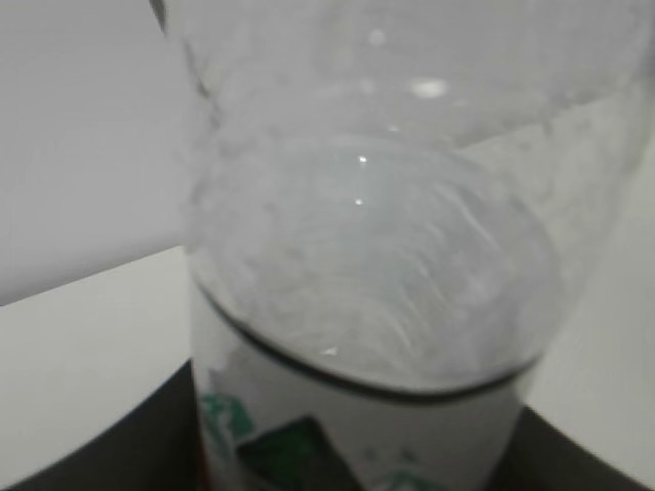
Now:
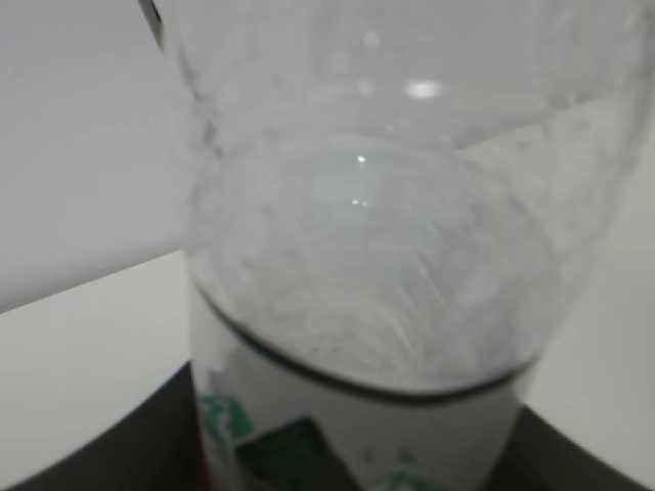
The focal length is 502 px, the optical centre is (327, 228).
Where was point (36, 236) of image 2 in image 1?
[37, 230]
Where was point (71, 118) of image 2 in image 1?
[74, 111]
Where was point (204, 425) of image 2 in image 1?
on the gripper
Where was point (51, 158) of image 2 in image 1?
[54, 151]
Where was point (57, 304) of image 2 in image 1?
[58, 298]
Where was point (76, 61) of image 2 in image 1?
[80, 55]
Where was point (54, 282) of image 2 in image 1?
[55, 276]
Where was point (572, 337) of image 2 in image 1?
[574, 337]
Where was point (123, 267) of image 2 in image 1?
[124, 262]
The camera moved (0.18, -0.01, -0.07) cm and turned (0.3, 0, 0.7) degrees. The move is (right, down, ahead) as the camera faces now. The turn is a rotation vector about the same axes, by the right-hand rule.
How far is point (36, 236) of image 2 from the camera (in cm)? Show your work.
Same point in image 1: (37, 230)
Lens distortion: small
With the camera's turn undone = (37, 230) rotated by (-0.3, 0, -0.7) degrees = (37, 236)
Disparity in x = 37 − 36 = 1 px, too small to triangulate
Depth by eye ≈ 35.2 cm
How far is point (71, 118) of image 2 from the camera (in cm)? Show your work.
Same point in image 1: (74, 111)
Lens distortion: small
With the camera's turn undone = (74, 111) rotated by (-0.3, 0, -0.7) degrees = (73, 117)
Disparity in x = 73 − 71 = 2 px, too small to triangulate
Depth by eye ≈ 31.1 cm
